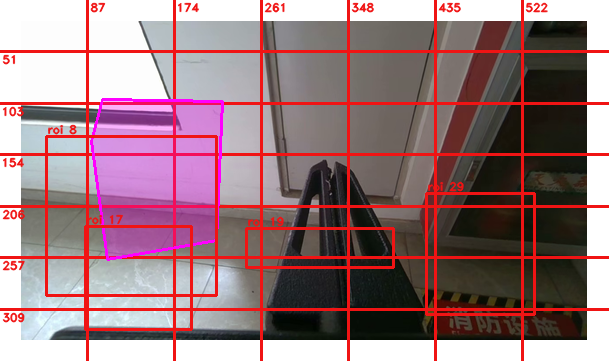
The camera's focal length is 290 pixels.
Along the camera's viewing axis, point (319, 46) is 0.95 m out.
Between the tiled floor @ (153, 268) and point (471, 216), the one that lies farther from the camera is the tiled floor @ (153, 268).
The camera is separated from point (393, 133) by 1.13 m.
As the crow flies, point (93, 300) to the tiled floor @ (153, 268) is 0.26 m.
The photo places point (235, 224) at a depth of 1.52 m.
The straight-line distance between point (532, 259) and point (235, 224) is 1.42 m.
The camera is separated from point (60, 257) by 1.42 m.
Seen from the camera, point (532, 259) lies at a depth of 1.29 m.
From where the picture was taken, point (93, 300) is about 1.25 m away.
